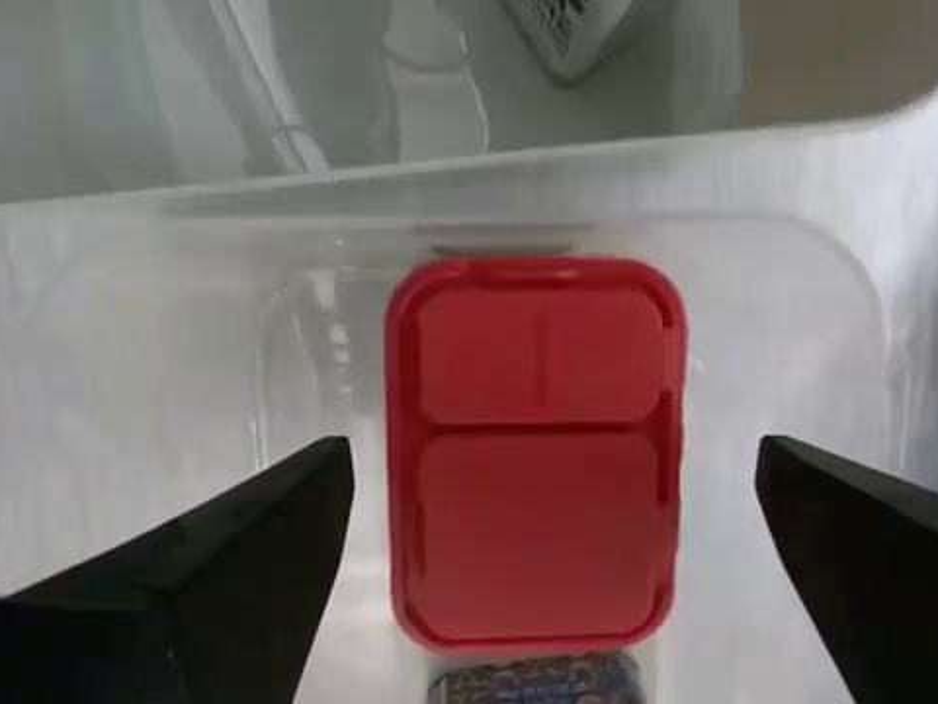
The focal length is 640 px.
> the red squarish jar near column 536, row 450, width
about 0.046 m
